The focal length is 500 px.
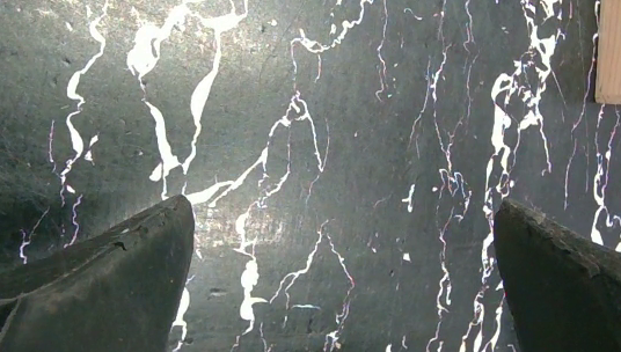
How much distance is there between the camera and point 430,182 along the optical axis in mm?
291

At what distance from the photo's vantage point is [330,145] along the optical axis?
9.89 inches

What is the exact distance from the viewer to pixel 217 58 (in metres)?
0.215

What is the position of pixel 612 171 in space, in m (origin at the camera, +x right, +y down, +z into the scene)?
(0.250, -0.003, 0.395)

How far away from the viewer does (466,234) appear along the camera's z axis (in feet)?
1.031

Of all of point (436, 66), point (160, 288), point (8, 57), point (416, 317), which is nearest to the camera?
point (160, 288)

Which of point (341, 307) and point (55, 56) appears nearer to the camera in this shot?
point (55, 56)

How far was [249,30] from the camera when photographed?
0.722 feet

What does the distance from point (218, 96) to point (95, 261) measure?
130mm

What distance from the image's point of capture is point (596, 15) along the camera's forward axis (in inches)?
13.83

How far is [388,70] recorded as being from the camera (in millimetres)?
262

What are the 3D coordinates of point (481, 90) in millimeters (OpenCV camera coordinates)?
(106, -53, 300)

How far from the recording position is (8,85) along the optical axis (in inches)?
7.09

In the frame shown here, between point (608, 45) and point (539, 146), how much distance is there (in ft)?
0.323

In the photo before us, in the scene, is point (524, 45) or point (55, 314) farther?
point (524, 45)

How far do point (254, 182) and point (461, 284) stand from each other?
0.537 ft

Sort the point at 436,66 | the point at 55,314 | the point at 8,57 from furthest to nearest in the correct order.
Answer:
the point at 436,66
the point at 8,57
the point at 55,314

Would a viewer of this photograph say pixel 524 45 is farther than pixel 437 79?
Yes

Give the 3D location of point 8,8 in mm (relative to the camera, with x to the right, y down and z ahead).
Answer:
(-103, -58, 176)

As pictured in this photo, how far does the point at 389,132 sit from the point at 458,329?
14.6cm

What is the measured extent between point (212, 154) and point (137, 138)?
3.2 cm

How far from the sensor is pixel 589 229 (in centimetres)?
38.9

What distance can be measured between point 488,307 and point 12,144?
29.2cm
